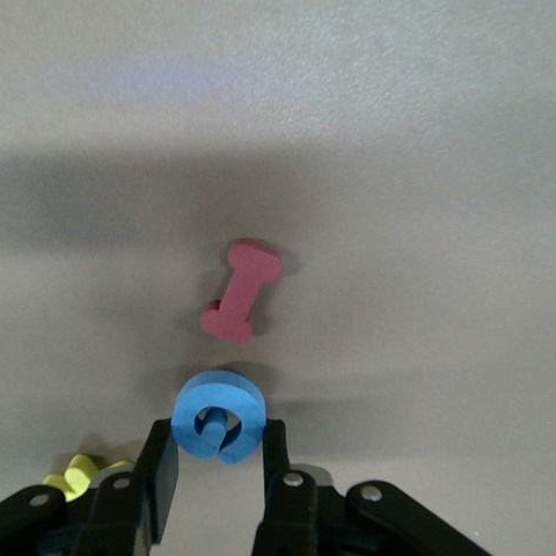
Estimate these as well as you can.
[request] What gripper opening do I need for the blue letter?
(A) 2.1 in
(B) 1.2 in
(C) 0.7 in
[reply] (B) 1.2 in
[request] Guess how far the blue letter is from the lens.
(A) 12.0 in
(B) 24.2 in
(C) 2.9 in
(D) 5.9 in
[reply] (D) 5.9 in
